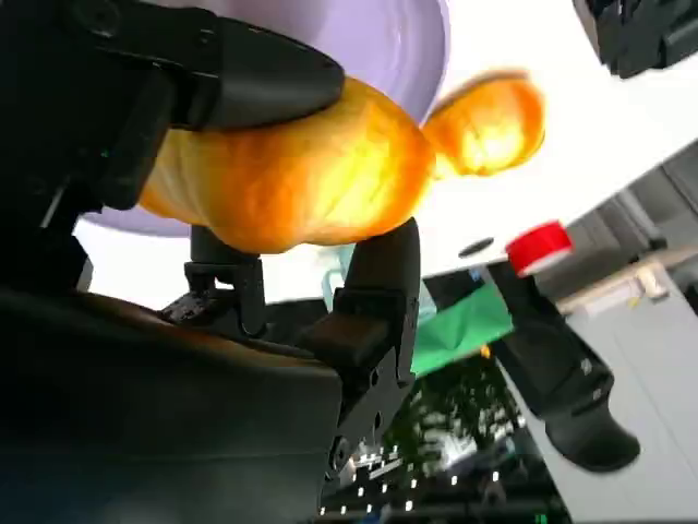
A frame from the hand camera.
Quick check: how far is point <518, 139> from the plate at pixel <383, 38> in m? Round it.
Approximately 0.12 m.
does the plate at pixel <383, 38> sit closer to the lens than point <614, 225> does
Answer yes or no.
yes
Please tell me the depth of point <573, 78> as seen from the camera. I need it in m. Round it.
Approximately 0.31 m.
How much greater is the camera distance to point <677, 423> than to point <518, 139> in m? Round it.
by 1.66 m
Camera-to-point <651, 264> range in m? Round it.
Around 1.81 m.
